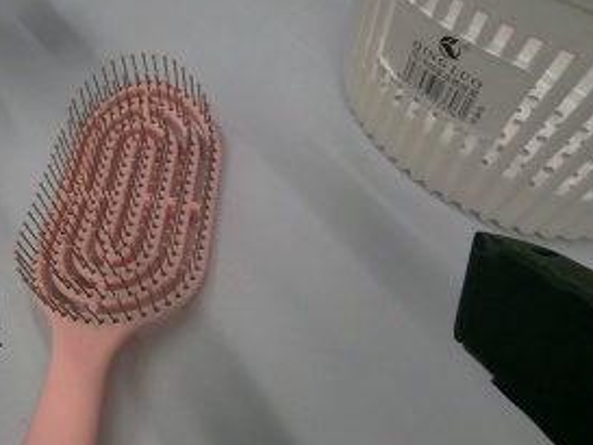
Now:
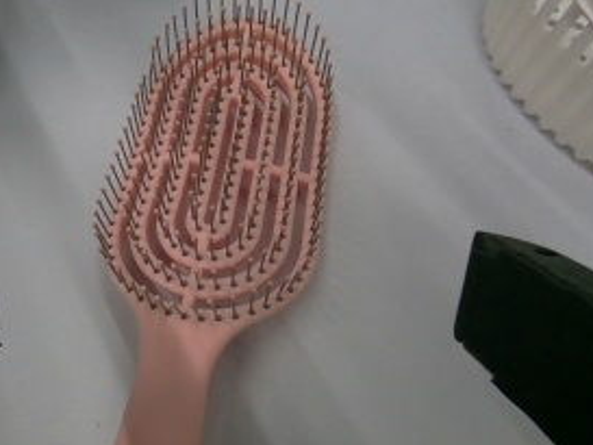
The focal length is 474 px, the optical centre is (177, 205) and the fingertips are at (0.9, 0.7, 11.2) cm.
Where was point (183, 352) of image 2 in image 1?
[86, 349]
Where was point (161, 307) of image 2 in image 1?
[70, 314]
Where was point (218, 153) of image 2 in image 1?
[124, 190]
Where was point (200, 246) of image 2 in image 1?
[106, 265]
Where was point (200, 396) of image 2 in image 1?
[99, 383]
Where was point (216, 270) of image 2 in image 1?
[117, 283]
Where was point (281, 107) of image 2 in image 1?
[176, 150]
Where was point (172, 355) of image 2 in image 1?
[77, 352]
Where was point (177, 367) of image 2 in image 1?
[80, 362]
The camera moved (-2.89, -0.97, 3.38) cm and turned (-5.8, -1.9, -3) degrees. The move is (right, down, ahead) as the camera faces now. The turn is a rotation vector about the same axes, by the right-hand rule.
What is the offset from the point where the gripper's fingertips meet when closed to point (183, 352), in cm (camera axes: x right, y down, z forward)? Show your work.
Same point in image 1: (86, 349)
Lens distortion: small
Corrected for the turn = (86, 349) rotated by (5.8, 1.9, 3) degrees = (98, 293)
Parallax in x = 98 - 183 = -85 px
Pixels from centre = 98 - 177 = -79 px
Depth = (focal length × move right - pixels from centre × move ahead) / parallax = (474 × (-2.89) - (-79) × 3.38) / (-85) = (-1369.86 - (-267.02)) / (-85) = -1102.84 / (-85) = 13.0 cm
Right of the camera = (x - centre x) × depth / focal length = (183 - 177) × 13.0 / 474 = 0.2 cm
Down from the camera = (y - centre y) × depth / focal length = (352 - 205) × 13.0 / 474 = 4.0 cm
Offset = (right, down, depth) - fingertips = (0.2, 4.0, 13.0) - (0.9, 0.7, 11.2) = (-0.7, 3.3, 1.8) cm
Between the fingers? no
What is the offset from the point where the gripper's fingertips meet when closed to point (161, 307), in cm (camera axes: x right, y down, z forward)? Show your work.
Same point in image 1: (70, 314)
Lens distortion: small
Corrected for the turn = (70, 314) rotated by (5.8, 1.9, 3) degrees = (84, 259)
Parallax in x = 84 - 161 = -77 px
Pixels from centre = 84 - 177 = -93 px
Depth = (focal length × move right - pixels from centre × move ahead) / parallax = (474 × (-2.89) - (-93) × 3.38) / (-77) = (-1369.86 - (-314.34)) / (-77) = -1055.52 / (-77) = 13.7 cm
Right of the camera = (x - centre x) × depth / focal length = (161 - 177) × 13.7 / 474 = -0.5 cm
Down from the camera = (y - centre y) × depth / focal length = (307 - 205) × 13.7 / 474 = 2.9 cm
Offset = (right, down, depth) - fingertips = (-0.5, 2.9, 13.7) - (0.9, 0.7, 11.2) = (-1.4, 2.2, 2.5) cm
Between the fingers? no
